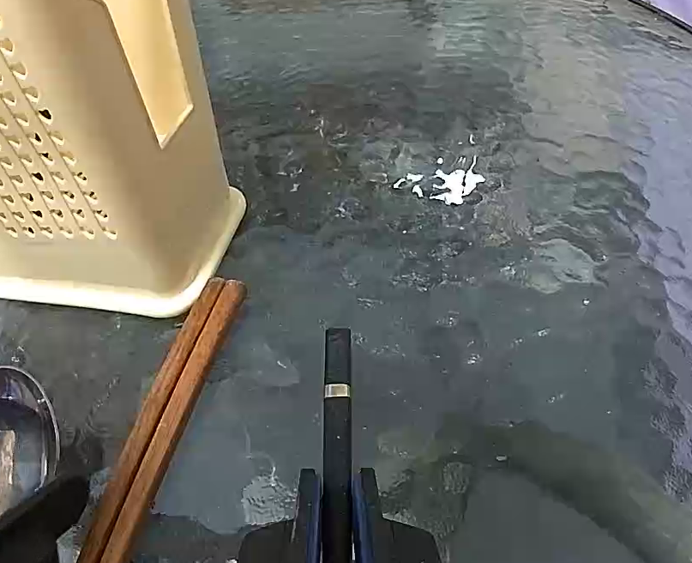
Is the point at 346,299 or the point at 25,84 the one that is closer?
the point at 25,84

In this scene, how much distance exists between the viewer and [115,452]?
14.1 cm

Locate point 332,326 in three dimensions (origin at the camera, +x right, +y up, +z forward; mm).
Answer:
(-4, -14, 164)

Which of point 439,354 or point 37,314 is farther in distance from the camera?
point 37,314

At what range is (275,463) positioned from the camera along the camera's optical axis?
136 mm

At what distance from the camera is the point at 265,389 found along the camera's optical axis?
0.152 m

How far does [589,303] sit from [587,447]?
51 mm

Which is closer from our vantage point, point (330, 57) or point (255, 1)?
point (330, 57)

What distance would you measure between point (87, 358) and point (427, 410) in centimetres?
11.4

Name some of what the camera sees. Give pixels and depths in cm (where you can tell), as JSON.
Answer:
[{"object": "black chopstick", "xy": [335, 395], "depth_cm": 13.2}, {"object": "round glass table", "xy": [591, 222]}, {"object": "cream perforated utensil holder", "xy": [8, 136], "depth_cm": 11.9}]

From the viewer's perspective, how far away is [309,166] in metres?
0.220

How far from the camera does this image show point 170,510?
12.9cm

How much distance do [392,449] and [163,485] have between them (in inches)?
2.56

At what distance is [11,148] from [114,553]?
0.370 ft

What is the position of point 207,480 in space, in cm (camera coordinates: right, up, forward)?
(-3.8, -5.4, 13.4)

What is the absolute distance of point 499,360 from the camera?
5.95 inches

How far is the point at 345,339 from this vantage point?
0.146m

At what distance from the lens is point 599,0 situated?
35.4cm
